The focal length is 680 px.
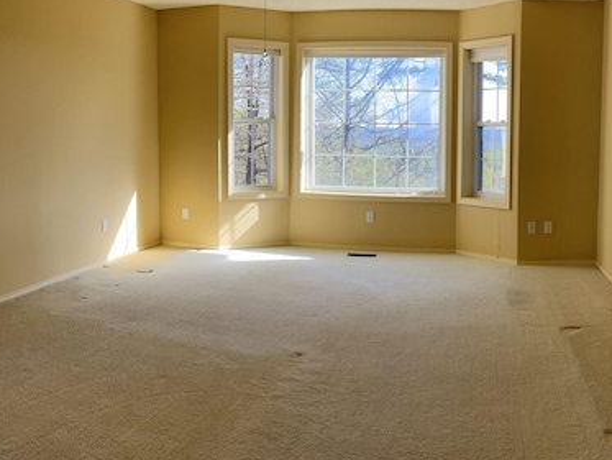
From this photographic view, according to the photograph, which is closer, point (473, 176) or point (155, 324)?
point (155, 324)

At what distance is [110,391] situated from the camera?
3.31 meters

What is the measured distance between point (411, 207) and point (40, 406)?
177 inches

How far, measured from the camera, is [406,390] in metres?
3.24

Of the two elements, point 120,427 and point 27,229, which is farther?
point 27,229

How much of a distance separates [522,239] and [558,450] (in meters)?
3.83

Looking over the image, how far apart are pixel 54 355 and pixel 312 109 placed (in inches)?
161

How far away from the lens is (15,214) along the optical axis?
206 inches

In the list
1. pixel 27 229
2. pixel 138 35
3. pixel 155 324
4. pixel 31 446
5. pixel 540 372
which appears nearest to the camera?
pixel 31 446

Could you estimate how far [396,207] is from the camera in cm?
694

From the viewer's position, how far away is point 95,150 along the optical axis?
20.1 ft

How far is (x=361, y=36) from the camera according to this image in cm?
681

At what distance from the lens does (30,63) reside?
208 inches

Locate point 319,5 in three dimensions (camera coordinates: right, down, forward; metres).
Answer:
(0.13, -2.20, 6.59)

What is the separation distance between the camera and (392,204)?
22.8 ft

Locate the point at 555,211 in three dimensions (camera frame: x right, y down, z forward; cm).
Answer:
(233, -18, 613)

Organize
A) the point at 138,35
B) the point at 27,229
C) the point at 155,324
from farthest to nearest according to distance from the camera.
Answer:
the point at 138,35, the point at 27,229, the point at 155,324

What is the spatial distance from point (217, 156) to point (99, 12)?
5.62ft

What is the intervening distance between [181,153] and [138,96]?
707 millimetres

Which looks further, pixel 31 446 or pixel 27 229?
pixel 27 229

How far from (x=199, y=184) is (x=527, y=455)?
5.04 metres

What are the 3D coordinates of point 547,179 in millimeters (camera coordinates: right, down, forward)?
(2244, -465, 6104)

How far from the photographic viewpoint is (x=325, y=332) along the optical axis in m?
4.19
